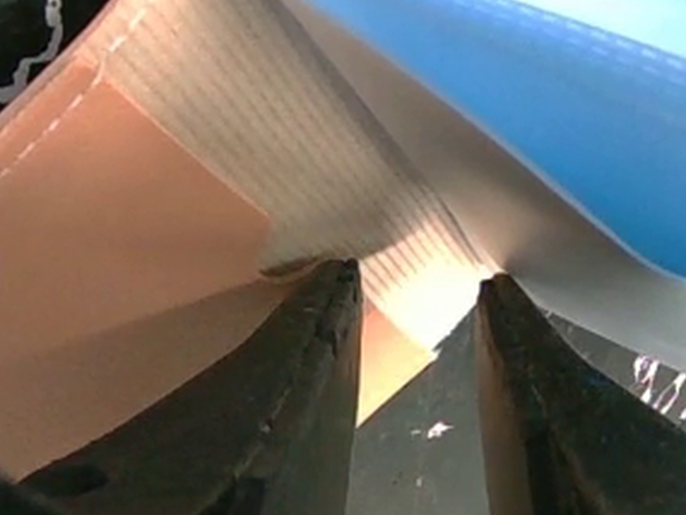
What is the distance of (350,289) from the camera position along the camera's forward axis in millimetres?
140

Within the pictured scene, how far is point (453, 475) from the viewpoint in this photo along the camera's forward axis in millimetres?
237

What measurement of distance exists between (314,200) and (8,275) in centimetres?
4.2

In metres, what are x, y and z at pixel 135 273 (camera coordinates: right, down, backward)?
(-0.024, 0.002, -0.123)

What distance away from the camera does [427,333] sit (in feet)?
0.59

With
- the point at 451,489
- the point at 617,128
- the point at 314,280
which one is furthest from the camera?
the point at 451,489

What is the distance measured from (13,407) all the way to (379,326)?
0.06m

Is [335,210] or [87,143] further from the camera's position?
[335,210]

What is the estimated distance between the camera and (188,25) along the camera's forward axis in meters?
0.10

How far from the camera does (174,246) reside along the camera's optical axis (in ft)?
0.41

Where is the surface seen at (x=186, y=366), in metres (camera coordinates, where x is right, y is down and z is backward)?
(-0.020, 0.014, -0.139)

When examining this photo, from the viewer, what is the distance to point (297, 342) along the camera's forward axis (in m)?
0.11

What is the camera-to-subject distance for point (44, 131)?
10.1cm

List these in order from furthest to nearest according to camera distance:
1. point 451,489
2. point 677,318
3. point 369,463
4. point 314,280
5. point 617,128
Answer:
point 451,489
point 369,463
point 314,280
point 677,318
point 617,128

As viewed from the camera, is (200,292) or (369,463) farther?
(369,463)

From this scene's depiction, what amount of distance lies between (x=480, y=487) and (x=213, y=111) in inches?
6.40

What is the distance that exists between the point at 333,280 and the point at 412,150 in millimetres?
22

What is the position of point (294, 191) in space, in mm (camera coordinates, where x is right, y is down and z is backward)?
(-6, -9, -134)

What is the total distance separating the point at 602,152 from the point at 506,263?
0.06m

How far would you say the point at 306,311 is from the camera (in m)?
0.12

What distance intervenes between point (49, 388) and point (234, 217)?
2.9 cm

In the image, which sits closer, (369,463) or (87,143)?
(87,143)

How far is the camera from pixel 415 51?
0.09 m
